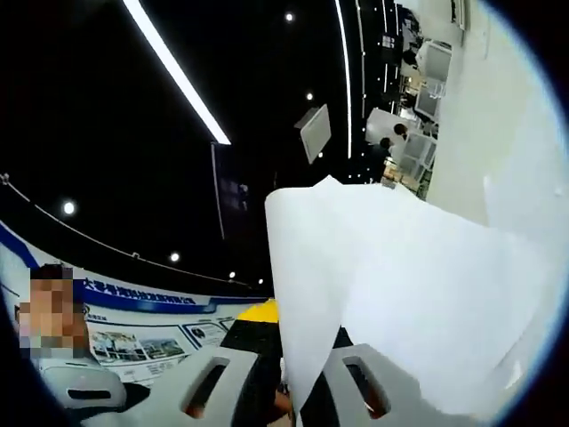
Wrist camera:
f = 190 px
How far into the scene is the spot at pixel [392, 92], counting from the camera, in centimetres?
Looks like 220 cm.
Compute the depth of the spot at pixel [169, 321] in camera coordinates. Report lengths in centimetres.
It's about 151 cm away.
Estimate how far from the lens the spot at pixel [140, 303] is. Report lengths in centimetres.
Looks like 138 cm.
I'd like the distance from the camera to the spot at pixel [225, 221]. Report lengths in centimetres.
Roughly 100 cm from the viewpoint.
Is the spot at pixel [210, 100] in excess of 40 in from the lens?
Yep
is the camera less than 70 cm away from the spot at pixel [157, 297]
Nope
